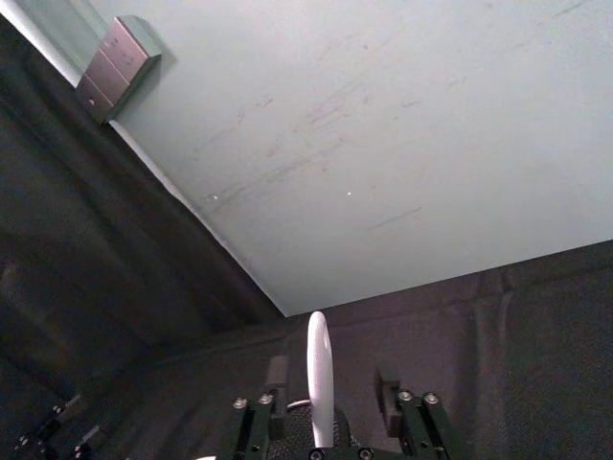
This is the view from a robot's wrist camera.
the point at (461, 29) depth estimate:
21.4 in
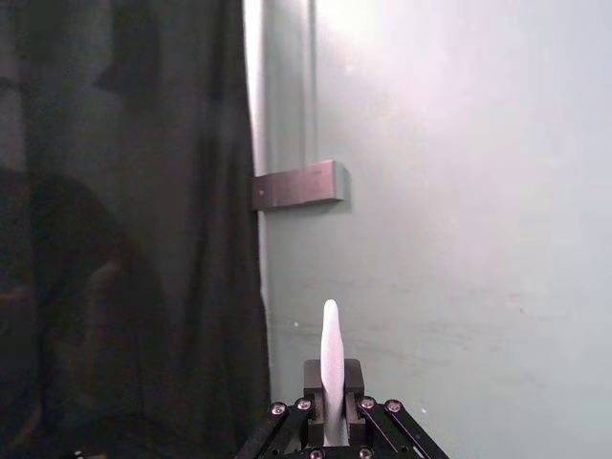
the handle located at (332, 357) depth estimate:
5.7 in
